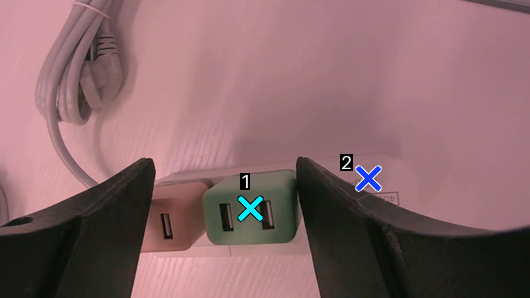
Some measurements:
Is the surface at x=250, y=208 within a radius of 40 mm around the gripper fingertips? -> yep
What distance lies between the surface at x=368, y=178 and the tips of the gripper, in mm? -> 78 mm
